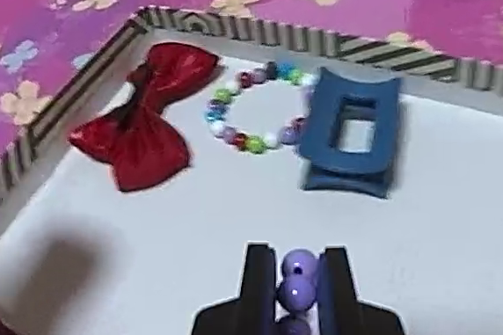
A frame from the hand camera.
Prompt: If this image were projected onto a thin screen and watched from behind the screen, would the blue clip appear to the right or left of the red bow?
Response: Left

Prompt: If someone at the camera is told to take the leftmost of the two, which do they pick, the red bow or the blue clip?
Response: The red bow

